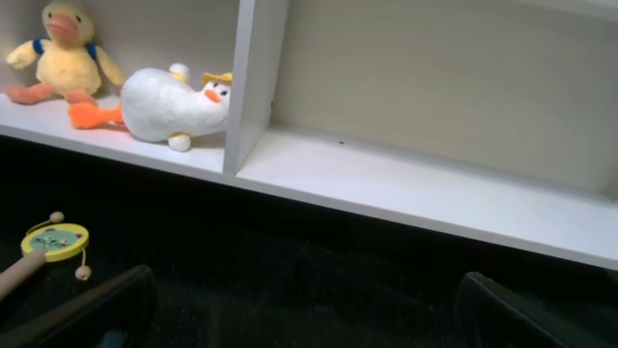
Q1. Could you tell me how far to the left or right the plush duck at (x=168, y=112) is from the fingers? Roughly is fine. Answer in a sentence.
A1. It's 15 cm left.

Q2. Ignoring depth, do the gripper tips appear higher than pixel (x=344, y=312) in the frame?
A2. Yes.

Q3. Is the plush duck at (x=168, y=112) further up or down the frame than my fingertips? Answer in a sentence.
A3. In the frame, the plush duck at (x=168, y=112) appears further up.

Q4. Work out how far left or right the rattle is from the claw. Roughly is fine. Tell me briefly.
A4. Just about 23 cm left.

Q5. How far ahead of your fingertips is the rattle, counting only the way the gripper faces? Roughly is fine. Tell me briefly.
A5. Around 14 cm forward.

